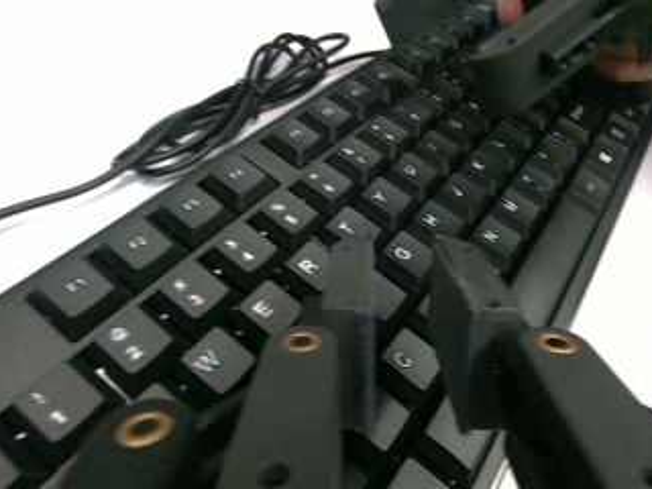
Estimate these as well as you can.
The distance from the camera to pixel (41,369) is 11.0 cm.
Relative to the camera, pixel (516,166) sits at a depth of 17.7 cm.
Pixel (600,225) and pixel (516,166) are 4.0 cm apart.
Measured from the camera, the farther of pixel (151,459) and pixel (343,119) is pixel (343,119).
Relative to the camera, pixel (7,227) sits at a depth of 15.3 cm.
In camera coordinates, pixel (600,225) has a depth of 16.5 cm.
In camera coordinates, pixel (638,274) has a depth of 16.9 cm.
